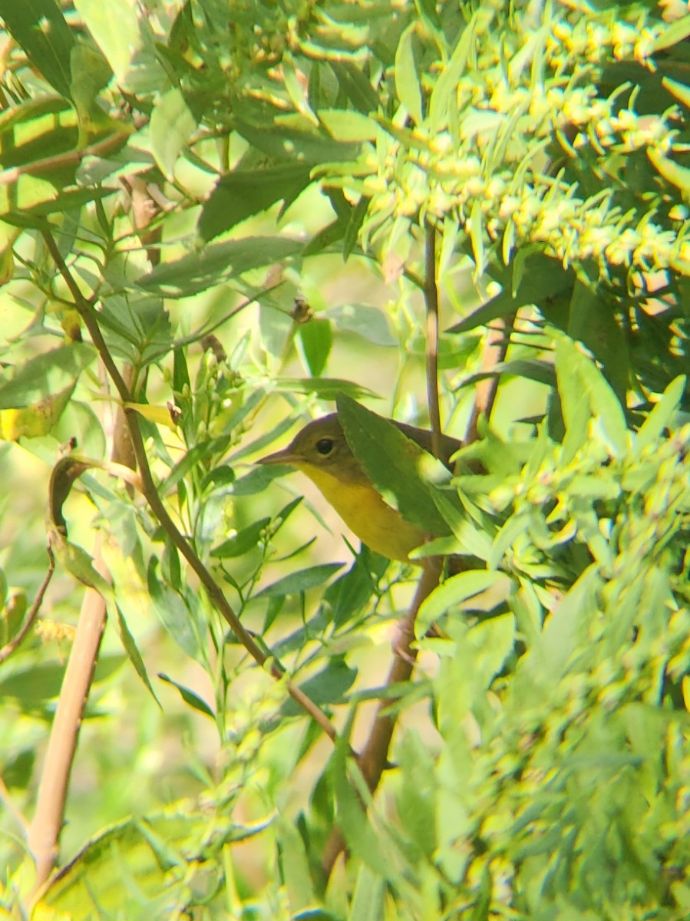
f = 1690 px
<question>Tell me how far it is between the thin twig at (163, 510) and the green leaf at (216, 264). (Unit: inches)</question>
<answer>3.1 in.</answer>
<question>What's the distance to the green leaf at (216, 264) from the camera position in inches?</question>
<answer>20.3 in.</answer>
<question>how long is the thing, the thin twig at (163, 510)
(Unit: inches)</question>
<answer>7.2 in.</answer>
